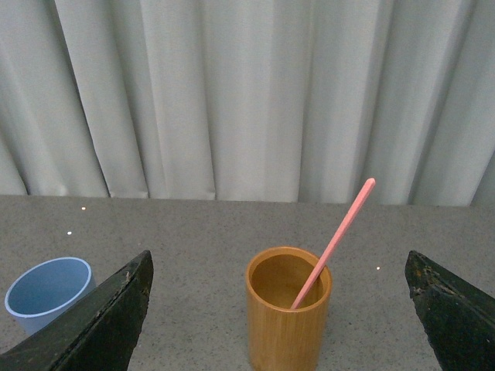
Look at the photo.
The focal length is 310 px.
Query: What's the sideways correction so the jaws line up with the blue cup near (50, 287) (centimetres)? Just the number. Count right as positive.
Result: -23.8
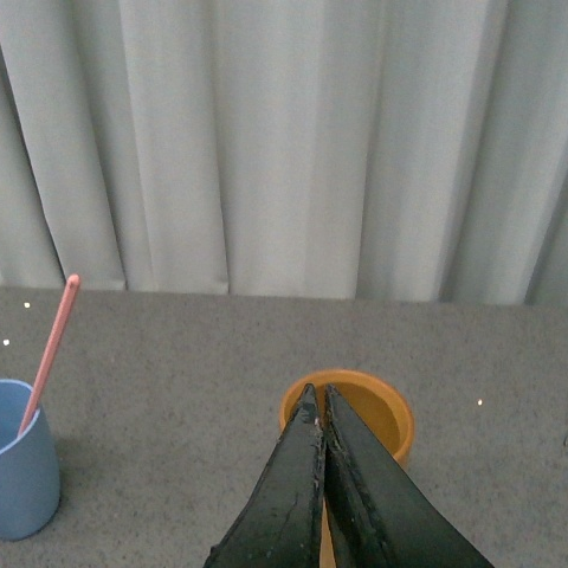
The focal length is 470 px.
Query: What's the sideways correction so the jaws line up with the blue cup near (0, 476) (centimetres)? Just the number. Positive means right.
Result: -18.5
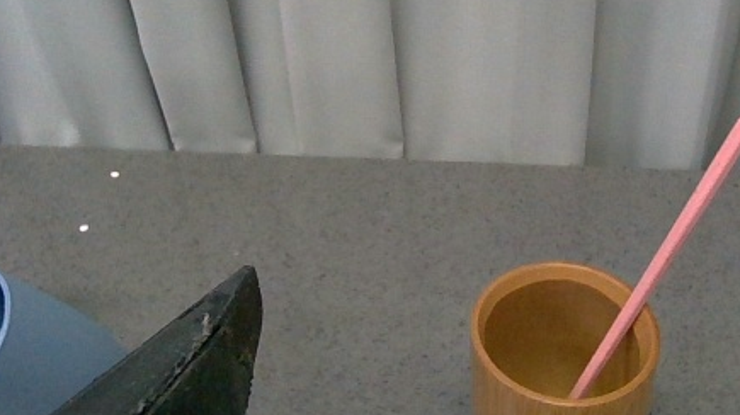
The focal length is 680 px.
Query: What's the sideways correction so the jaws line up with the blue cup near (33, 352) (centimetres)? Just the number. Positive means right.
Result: -22.7
